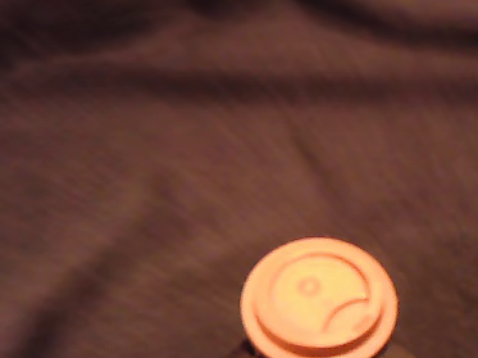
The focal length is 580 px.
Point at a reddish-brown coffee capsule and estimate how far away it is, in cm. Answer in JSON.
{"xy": [319, 303], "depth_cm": 10.9}
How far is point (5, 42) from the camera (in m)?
0.322
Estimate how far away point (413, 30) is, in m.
0.328
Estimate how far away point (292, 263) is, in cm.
11.6
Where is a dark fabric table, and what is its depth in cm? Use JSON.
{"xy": [72, 225], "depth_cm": 25.4}
